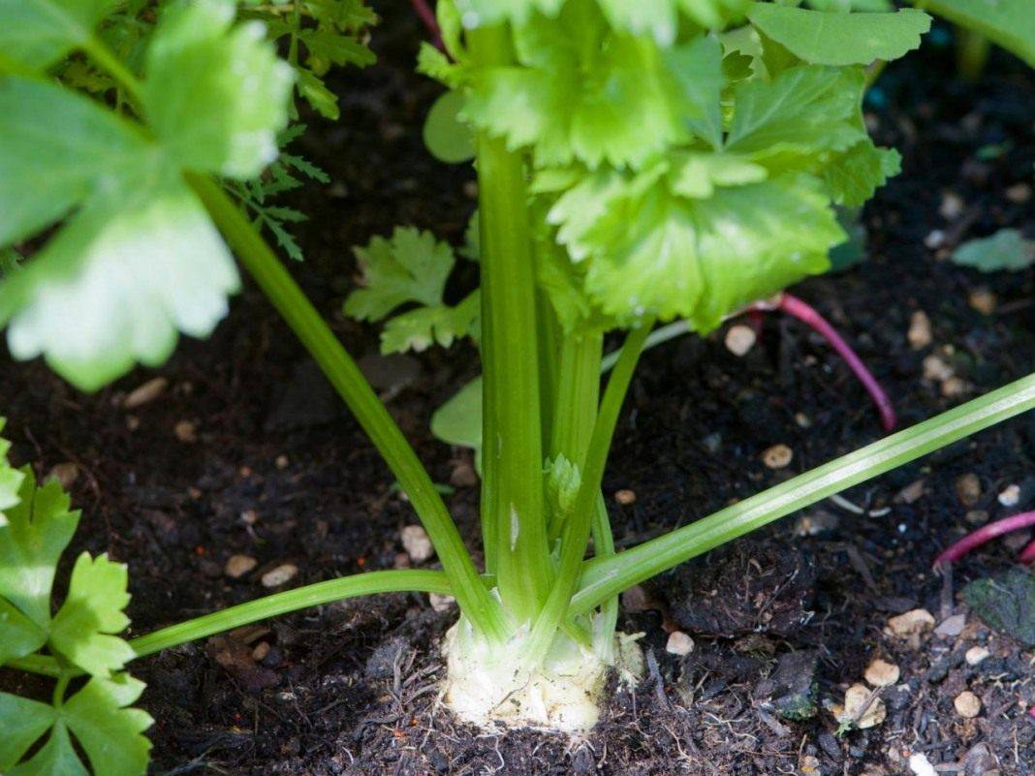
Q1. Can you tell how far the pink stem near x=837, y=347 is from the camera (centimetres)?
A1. 56.5 cm.

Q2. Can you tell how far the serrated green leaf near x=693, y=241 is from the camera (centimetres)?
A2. 39.7 cm.

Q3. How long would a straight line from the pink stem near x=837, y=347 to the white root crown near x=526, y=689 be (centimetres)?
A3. 16.5 cm.

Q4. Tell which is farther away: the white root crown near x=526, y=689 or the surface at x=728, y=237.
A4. The white root crown near x=526, y=689.

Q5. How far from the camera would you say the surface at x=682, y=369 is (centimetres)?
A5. 56.5 cm.

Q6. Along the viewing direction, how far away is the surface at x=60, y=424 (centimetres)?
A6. 55.7 cm.

